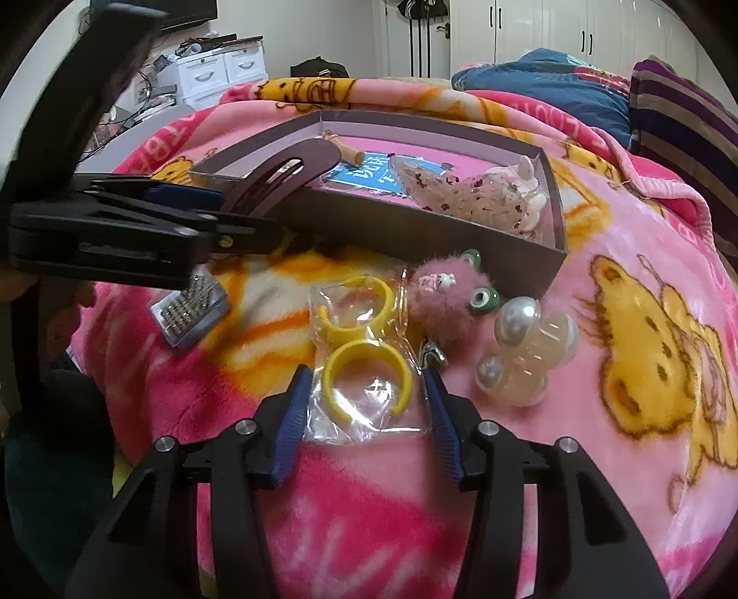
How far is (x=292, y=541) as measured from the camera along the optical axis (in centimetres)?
8.2

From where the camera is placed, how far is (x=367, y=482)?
0.09 m

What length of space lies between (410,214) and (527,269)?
0.07 metres

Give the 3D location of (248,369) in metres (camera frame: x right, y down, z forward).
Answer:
(-0.058, 0.032, 0.128)

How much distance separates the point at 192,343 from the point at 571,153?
0.53m

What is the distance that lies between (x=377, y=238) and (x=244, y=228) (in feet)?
0.26

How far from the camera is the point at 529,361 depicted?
95mm

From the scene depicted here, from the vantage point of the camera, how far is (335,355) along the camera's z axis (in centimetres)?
11.6

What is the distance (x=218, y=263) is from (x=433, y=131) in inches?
11.28

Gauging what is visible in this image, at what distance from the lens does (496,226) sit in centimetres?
13.7

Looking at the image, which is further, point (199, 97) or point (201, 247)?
point (199, 97)

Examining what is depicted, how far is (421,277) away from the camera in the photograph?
0.413 ft

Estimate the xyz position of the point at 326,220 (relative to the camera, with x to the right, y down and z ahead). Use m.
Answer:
(-0.026, -0.053, 0.172)

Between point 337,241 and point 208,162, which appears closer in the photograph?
point 337,241

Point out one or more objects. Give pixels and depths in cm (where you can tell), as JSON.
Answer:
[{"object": "blanket", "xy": [646, 231]}, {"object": "pink fuzzy clip", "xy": [438, 295], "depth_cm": 11.8}]

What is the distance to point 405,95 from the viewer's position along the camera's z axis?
39.0 cm

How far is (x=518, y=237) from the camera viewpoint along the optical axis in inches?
4.77

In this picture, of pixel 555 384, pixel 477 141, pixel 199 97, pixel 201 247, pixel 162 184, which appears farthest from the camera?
pixel 199 97
